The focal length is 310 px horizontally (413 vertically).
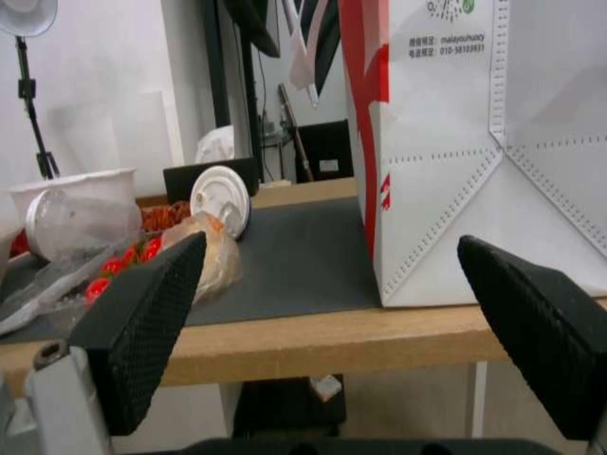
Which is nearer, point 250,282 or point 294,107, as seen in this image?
point 250,282

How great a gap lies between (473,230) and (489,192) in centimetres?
2.2

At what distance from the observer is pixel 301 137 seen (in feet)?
8.90

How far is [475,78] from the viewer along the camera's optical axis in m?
0.19

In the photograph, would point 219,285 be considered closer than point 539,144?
No

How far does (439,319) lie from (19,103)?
1112mm

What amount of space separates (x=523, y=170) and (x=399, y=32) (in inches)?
4.18

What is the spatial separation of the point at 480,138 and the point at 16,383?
36.9cm

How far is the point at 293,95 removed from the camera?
2.63 meters

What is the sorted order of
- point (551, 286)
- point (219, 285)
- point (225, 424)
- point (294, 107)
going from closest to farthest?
point (551, 286) < point (219, 285) < point (225, 424) < point (294, 107)

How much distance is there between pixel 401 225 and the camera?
218 mm

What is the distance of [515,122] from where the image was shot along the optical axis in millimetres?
194

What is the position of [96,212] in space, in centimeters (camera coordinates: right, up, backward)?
(-31.5, 2.1, -46.5)

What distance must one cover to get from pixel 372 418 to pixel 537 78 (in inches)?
44.01

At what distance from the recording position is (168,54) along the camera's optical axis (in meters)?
0.79

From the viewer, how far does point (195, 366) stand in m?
0.22

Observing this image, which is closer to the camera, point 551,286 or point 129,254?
point 551,286

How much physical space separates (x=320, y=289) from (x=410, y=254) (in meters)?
0.09

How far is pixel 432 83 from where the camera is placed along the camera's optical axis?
0.20 m

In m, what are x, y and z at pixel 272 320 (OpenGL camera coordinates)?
(-0.024, -0.054, -0.245)

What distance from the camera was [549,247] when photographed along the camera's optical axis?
207 mm

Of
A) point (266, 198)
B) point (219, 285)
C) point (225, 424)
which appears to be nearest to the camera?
point (219, 285)

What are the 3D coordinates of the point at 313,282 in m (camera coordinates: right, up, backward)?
(0.010, -0.037, -0.291)
